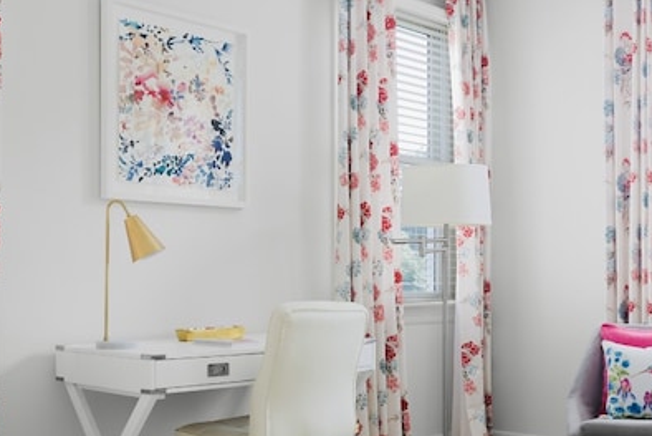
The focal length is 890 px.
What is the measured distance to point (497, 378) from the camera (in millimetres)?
5158

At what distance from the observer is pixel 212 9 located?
4029 mm

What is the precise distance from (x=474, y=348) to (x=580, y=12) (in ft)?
6.36

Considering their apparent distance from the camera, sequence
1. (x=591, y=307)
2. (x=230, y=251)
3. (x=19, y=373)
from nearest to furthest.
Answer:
(x=19, y=373) < (x=230, y=251) < (x=591, y=307)

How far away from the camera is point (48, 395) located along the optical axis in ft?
11.2

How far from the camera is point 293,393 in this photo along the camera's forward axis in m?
3.14

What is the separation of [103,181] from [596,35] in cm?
276

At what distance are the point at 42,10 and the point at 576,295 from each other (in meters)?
3.03

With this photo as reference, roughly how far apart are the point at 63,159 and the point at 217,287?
86 centimetres

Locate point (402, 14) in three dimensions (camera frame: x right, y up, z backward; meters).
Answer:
(0.43, 1.12, -4.98)

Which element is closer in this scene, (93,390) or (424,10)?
(93,390)

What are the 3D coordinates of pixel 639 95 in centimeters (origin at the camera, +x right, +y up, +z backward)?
(158, 62, -446)

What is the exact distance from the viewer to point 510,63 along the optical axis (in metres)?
5.20

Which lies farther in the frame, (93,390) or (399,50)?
(399,50)

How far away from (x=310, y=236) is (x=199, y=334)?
97cm

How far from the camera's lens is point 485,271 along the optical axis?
5.08m

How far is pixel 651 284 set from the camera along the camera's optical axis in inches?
171

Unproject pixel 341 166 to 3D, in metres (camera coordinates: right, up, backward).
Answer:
(0.08, 0.25, -4.38)

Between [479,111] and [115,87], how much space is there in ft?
7.45

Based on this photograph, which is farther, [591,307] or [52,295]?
[591,307]

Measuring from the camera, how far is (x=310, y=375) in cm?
317

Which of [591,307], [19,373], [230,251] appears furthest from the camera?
[591,307]

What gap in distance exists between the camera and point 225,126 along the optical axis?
402cm
